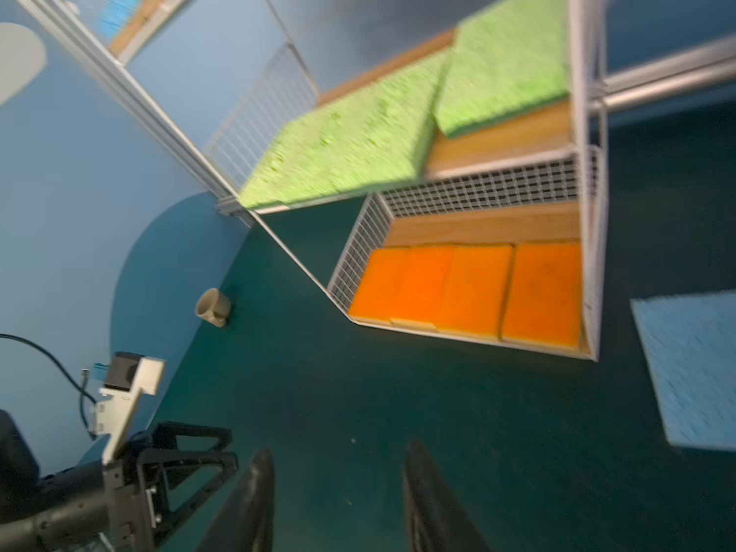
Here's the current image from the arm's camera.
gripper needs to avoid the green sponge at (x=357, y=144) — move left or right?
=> Left
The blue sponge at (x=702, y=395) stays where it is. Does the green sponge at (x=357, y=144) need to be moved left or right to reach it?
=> Right
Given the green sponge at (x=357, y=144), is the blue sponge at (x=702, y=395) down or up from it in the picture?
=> Down
